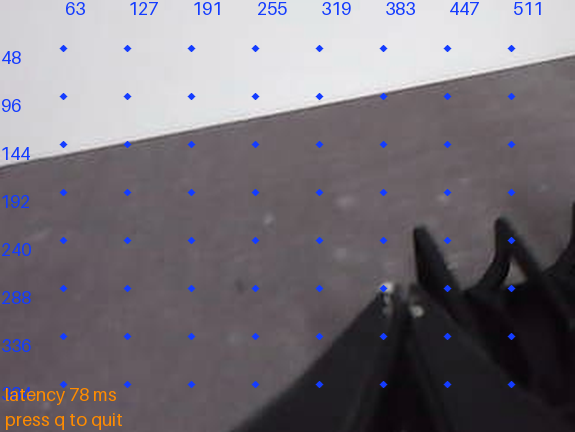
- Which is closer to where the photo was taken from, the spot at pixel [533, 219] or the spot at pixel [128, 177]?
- The spot at pixel [533, 219].
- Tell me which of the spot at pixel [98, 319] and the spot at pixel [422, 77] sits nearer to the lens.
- The spot at pixel [98, 319].
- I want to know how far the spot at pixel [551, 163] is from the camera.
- 65.1 cm.
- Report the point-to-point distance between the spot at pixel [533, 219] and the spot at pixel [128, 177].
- 37.0 cm.
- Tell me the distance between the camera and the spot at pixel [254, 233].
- 63.8 cm.
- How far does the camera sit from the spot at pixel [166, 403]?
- 50.1 cm.
